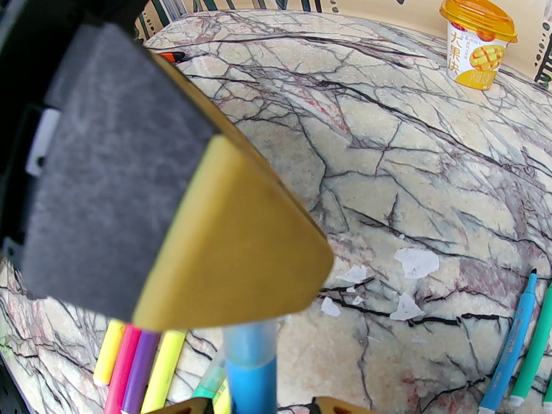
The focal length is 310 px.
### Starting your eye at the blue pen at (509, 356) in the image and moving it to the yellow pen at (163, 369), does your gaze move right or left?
Left.

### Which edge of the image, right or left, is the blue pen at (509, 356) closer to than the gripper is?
Right.

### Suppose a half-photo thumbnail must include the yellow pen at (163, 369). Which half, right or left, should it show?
Left.

